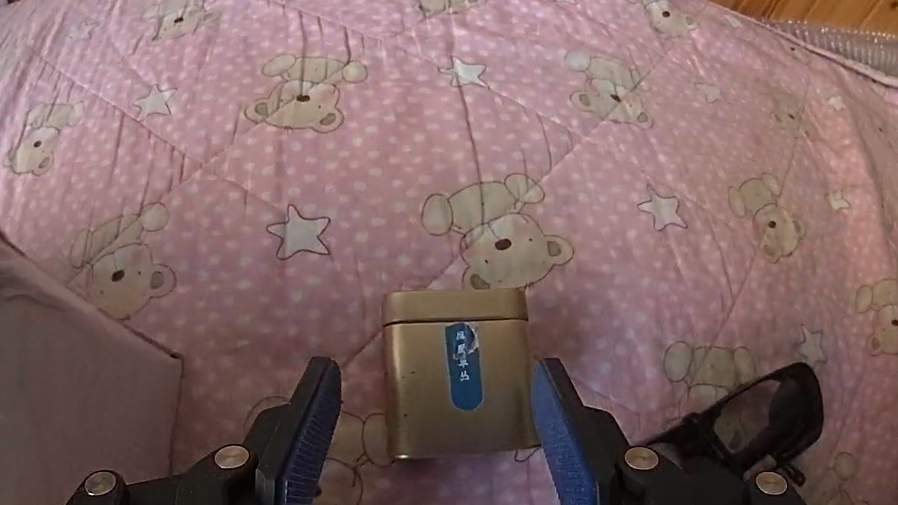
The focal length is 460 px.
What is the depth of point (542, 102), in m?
0.244
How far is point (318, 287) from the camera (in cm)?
18.8
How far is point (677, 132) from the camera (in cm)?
24.8
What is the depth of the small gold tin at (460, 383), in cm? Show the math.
Physical size: about 5.0 cm
Opposite edges: (455, 289), (464, 455)
Size in pixels = sqrt((464 - 455)^2 + (455 - 289)^2) = 166 px
Distance = focal length * physical size / size in pixels = 460 * 5.0 / 166 = 13.9 cm
